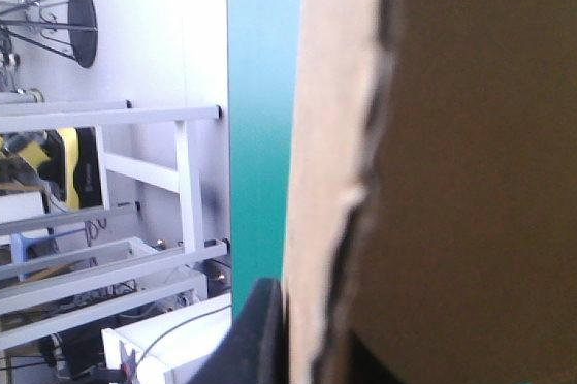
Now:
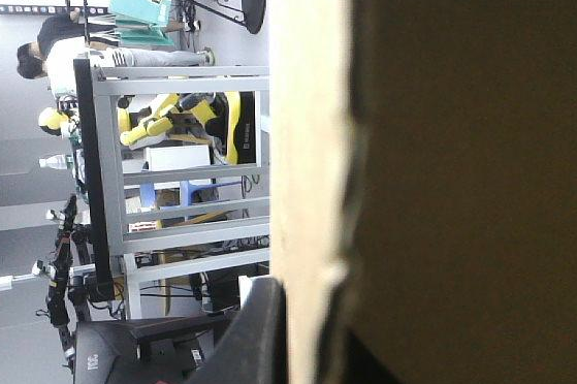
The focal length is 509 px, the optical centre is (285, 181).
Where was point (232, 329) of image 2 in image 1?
on the gripper
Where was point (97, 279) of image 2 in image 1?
out of view
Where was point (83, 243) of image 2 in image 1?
out of view
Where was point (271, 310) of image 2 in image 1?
on the gripper
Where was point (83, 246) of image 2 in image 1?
out of view
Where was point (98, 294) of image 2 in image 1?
out of view
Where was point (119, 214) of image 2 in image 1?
out of view
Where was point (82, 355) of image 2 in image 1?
out of view
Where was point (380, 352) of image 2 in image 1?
on the gripper
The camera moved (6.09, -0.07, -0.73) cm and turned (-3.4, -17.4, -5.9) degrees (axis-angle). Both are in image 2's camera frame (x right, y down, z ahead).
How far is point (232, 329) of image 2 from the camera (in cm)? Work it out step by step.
In image 1: it moves with the camera, so can't triangulate
Depth ≈ 9.1 cm
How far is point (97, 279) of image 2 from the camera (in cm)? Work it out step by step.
In image 1: out of view, so can't triangulate
Depth ≈ 189.8 cm
